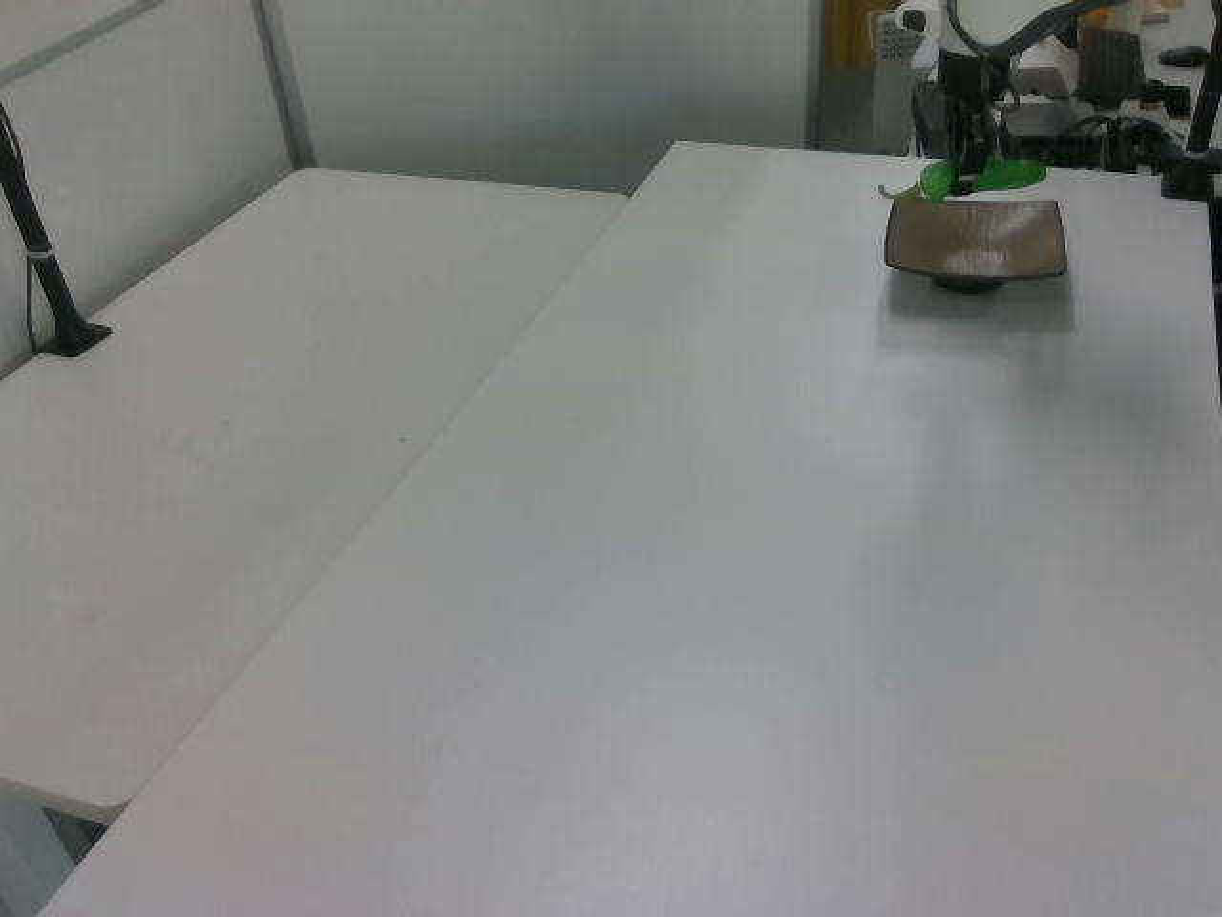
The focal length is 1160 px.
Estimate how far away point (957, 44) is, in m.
1.225
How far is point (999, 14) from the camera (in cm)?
106.6
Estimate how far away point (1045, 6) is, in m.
1.040
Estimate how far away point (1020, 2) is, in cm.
105.0
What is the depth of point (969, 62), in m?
1.246
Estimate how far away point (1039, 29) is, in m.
1.059
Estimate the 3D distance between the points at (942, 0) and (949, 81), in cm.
8.5
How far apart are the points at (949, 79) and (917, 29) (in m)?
0.065
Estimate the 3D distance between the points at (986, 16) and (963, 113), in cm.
22.2
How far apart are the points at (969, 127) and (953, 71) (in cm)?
6.5
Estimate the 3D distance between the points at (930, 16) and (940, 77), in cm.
7.0
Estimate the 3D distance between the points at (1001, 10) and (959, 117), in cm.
24.3
